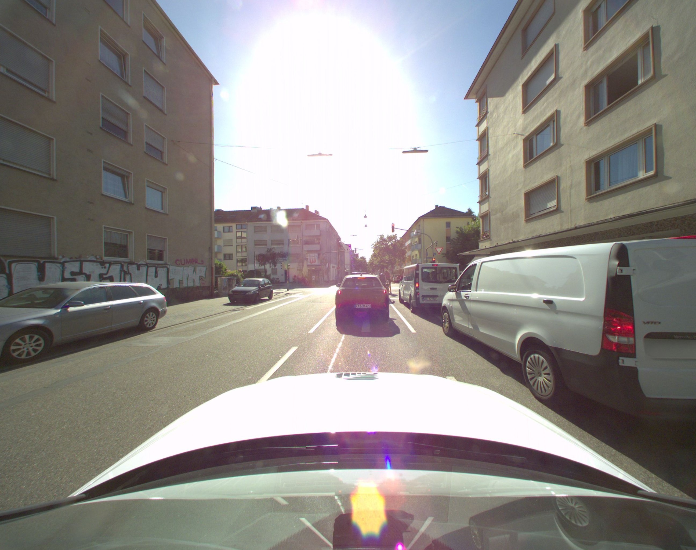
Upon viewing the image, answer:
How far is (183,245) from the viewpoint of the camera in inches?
618

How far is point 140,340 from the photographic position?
6.67m

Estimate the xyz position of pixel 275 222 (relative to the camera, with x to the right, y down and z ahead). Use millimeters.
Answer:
(-15216, -9885, 51553)

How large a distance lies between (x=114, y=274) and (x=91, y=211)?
2.69 meters

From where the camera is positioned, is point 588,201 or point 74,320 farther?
point 588,201

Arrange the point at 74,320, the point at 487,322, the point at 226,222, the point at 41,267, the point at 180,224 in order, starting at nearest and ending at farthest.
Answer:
the point at 487,322 → the point at 74,320 → the point at 41,267 → the point at 180,224 → the point at 226,222

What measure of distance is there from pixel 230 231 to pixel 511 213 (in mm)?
51084

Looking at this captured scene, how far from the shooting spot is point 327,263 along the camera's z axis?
52.1m

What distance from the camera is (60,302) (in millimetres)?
5736

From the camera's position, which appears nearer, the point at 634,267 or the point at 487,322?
the point at 634,267

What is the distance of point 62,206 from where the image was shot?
372 inches

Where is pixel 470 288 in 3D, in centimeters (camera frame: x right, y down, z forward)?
(237, 29, 523)

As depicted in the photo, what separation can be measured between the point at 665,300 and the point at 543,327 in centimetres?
100

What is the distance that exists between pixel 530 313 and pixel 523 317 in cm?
15

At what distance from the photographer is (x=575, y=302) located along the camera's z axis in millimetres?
2654

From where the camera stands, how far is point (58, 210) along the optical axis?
932 centimetres

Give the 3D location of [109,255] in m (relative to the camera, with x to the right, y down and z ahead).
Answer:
(-10.59, -0.76, 11.33)

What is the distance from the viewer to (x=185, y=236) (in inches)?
626

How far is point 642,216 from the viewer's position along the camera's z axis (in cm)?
696

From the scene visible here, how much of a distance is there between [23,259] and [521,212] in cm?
2032

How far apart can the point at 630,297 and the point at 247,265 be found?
54.8 m

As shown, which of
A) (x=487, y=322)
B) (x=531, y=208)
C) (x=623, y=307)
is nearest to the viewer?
(x=623, y=307)

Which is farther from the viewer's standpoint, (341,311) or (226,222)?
(226,222)
